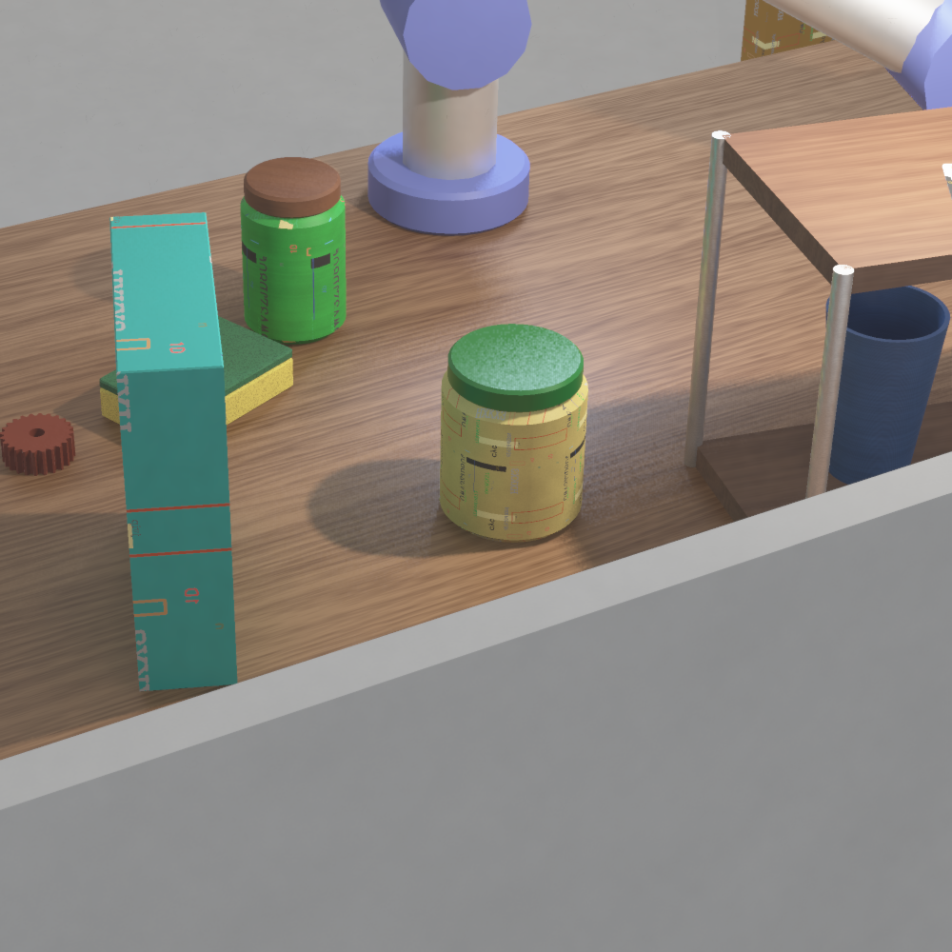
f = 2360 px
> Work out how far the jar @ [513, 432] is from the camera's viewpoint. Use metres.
1.36
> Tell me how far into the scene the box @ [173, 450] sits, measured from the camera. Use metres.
1.21
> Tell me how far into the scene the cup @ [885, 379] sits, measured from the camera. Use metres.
1.39
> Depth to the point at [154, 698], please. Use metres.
1.29
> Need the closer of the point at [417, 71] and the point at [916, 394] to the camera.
point at [916, 394]
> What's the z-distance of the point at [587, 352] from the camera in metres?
1.60
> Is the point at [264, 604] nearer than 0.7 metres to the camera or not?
no
